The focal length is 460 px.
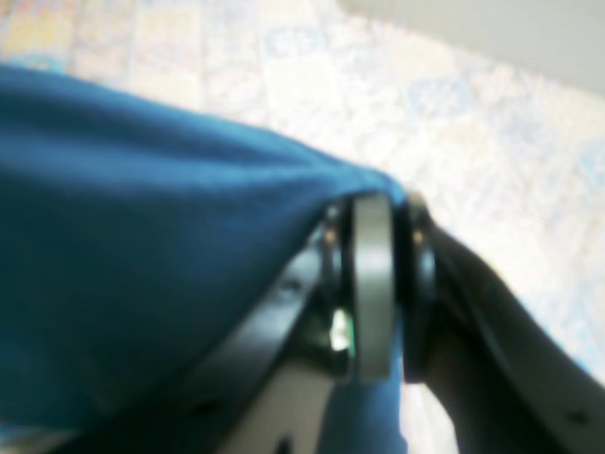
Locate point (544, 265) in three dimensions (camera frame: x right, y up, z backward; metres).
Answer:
(0.249, -0.040, -0.433)

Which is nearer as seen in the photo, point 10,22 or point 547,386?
point 547,386

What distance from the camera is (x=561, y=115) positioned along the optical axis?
560 mm

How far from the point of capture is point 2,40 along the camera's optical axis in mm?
732

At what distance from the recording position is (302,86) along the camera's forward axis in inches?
24.73

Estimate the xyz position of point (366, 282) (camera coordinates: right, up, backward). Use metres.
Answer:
(0.014, -0.012, -0.097)

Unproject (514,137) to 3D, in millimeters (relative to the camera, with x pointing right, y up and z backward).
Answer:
(268, 114, -543)

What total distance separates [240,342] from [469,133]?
545mm

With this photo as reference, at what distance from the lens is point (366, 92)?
0.613 meters

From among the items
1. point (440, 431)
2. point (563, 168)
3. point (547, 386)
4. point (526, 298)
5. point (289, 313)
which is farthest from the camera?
point (563, 168)

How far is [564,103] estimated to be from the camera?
0.572m

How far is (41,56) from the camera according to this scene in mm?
703

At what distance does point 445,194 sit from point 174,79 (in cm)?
39.4

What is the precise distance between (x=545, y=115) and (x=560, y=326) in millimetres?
306

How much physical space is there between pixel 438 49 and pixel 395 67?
0.081m

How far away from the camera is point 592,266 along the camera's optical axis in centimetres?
42.6

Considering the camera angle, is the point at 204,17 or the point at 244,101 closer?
the point at 244,101

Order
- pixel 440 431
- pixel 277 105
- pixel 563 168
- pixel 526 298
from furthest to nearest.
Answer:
1. pixel 277 105
2. pixel 563 168
3. pixel 526 298
4. pixel 440 431

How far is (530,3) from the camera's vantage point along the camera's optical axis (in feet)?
1.821

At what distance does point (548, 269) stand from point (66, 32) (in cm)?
73.2

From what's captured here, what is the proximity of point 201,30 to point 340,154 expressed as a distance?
1.062 feet

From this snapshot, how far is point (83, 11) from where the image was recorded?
0.764m
